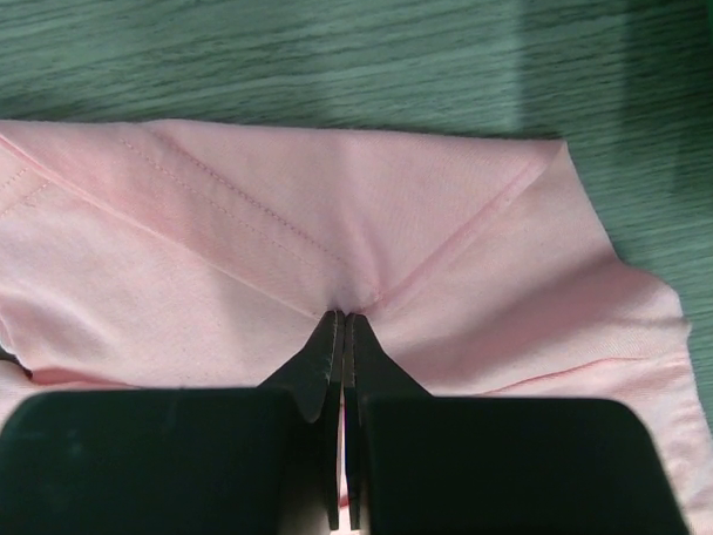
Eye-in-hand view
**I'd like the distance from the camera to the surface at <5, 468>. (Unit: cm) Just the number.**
3.1

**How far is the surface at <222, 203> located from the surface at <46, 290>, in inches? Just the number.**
2.5

